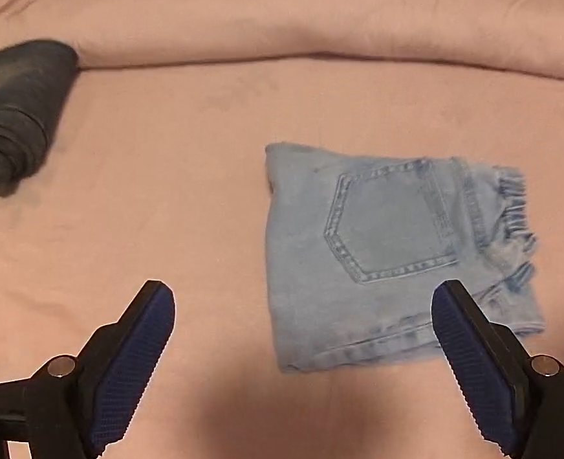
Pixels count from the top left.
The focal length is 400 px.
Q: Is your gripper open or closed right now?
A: It's open.
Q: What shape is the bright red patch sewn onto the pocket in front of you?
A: There's no red patch on the pocket; it is plain blue denim with visible stitching.
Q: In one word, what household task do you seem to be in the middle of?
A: Folding
Q: If you measured from the camera, would pixel 96,364 or the pink bed sheet at 178,228 be closer? Answer in a sentence.
A: Pixel 96,364 is closer.
Q: By how much does the camera's distance to pixel 118,27 exceed its distance to pixel 408,282 (cm)? Answer in a sentence.
A: Pixel 118,27 is 14.4 cm farther back.
